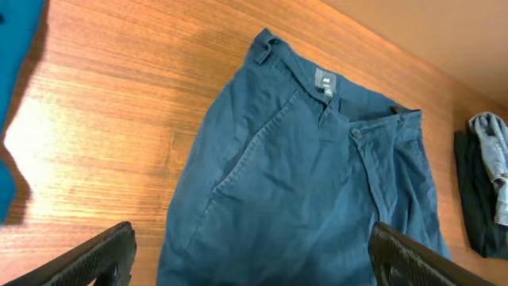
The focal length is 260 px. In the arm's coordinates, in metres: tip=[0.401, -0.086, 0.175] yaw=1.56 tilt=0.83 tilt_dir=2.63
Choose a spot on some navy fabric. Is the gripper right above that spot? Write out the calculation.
Navy fabric: pixel (307, 169)
Going straight down, the gripper lands at: (170, 218)
Error right in the picture ≈ 0.168 m
Error up in the picture ≈ 0.060 m
Picture right, in the arm's axes = (cos(yaw), sin(yaw)) = (cos(1.56), sin(1.56)) = (0.011, 1.000)
Picture up, in the arm's axes = (-sin(yaw), cos(yaw)) = (-1.000, 0.011)
Move = error right × picture right + error up × picture up = 0.168 × (0.011, 1.000) + 0.060 × (-1.000, 0.011) = (-0.058, 0.169) m
New position = tip + move = (0.401, -0.086) + (-0.058, 0.169) = (0.343, 0.083) m
Length of the move = √((-0.058)² + 0.169²) = 0.179 m
Lined up (within 0.02 m)? 0.179 ≥ 0.02, so no
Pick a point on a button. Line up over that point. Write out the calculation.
Button: pixel (357, 133)
Going straight down, the gripper lands at: (170, 218)
Error right in the picture ≈ 0.268 m
Error up in the picture ≈ 0.123 m
Picture right, in the arm's axes = (cos(yaw), sin(yaw)) = (cos(1.56), sin(1.56)) = (0.011, 1.000)
Picture up, in the arm's axes = (-sin(yaw), cos(yaw)) = (-1.000, 0.011)
Move = error right × picture right + error up × picture up = 0.268 × (0.011, 1.000) + 0.123 × (-1.000, 0.011) = (-0.120, 0.269) m
New position = tip + move = (0.401, -0.086) + (-0.120, 0.269) = (0.281, 0.183) m
Length of the move = √((-0.120)² + 0.269²) = 0.295 m
Already lined up (within 0.02 m)? 0.295 ≥ 0.02, so no
